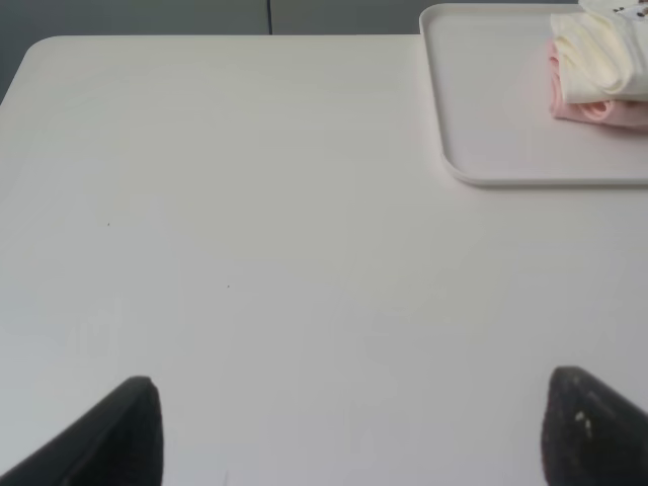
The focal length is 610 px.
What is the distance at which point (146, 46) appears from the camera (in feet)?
1.993

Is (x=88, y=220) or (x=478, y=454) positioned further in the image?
(x=88, y=220)

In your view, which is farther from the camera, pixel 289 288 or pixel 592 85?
pixel 592 85

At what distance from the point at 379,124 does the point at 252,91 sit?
123 mm

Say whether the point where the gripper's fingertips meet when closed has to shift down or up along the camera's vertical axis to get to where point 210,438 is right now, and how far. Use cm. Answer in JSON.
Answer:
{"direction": "down", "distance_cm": 8.4}

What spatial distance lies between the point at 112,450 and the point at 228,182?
0.413m

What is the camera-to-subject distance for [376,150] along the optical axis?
1.744ft

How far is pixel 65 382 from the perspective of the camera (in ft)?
1.268

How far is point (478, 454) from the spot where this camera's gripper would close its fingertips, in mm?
277

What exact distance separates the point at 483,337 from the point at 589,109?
0.827ft

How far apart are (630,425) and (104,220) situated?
17.10 inches

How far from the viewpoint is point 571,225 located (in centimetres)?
48.8

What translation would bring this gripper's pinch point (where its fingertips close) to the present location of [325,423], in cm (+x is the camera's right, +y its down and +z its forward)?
(-0.6, 7.8, 25.3)

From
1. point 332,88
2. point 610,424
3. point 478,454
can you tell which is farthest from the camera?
point 332,88

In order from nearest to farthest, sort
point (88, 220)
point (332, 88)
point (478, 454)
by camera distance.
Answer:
point (478, 454), point (88, 220), point (332, 88)

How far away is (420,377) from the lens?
399 millimetres

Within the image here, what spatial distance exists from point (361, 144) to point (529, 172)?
143 millimetres

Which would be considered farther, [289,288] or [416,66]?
[416,66]

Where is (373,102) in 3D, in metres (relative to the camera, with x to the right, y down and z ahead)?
(0.041, -0.134, 0.570)

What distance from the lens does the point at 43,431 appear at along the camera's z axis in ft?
1.202

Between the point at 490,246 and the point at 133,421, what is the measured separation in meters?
0.398

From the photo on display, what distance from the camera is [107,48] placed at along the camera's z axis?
60.2 cm

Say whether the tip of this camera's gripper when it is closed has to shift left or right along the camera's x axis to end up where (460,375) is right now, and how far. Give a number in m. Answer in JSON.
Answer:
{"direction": "right", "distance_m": 0.082}

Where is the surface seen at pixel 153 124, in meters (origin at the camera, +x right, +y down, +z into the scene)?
(-0.153, -0.107, 0.538)

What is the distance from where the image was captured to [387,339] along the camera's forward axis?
41.5cm

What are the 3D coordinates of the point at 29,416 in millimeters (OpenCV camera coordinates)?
(-179, 102, 372)

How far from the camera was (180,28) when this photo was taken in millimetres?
710
